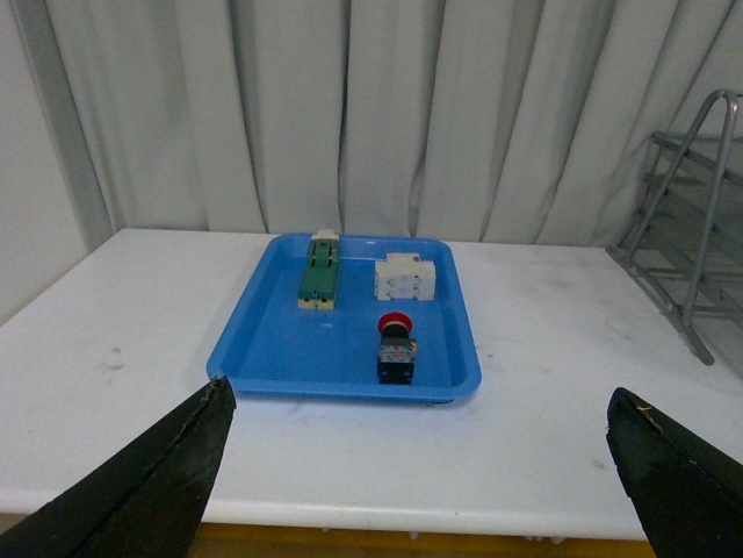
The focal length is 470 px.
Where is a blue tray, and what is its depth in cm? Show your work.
Position in the image: (291, 350)
Edge pixels: (234, 310), (468, 322)
Apparent size = sqrt((468 - 234)**2 + (322 - 310)**2) = 234 px
Actual size ~ 26.2 cm
Depth = focal length * actual size / apparent size = 470 * 26.2 / 234 = 52.6 cm
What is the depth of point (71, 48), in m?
0.595
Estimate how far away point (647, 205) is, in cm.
68.3
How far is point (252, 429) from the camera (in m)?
0.416
